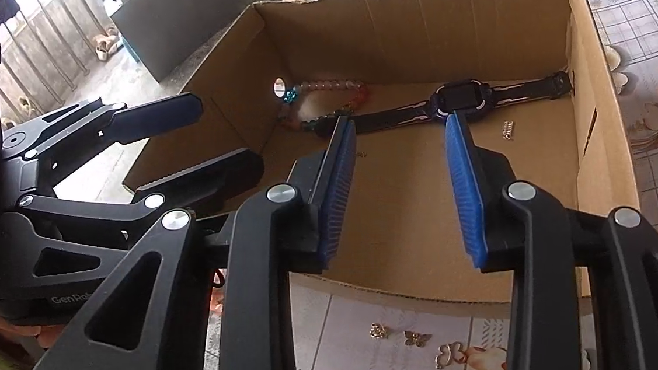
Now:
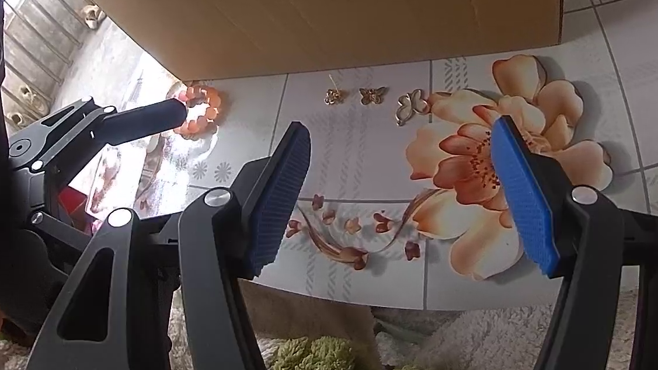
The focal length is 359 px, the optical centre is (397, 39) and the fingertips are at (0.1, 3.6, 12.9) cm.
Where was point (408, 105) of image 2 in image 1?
[447, 353]
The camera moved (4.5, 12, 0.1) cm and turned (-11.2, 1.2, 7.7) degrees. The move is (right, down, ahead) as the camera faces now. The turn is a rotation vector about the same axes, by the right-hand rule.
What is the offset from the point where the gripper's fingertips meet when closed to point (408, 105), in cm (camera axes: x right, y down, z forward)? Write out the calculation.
Match in image 1: (447, 353)
Lens distortion: too large to triangulate
Depth by eye ≈ 19.2 cm
Right of the camera = (x − centre x) × depth / focal length = (408 − 397) × 19.2 / 359 = 0.6 cm
Down from the camera = (y − centre y) × depth / focal length = (105 − 39) × 19.2 / 359 = 3.5 cm
Offset = (right, down, depth) − fingertips = (0.6, 3.5, 19.2) − (0.1, 3.6, 12.9) = (0.5, -0.1, 6.3) cm
Between the fingers? no
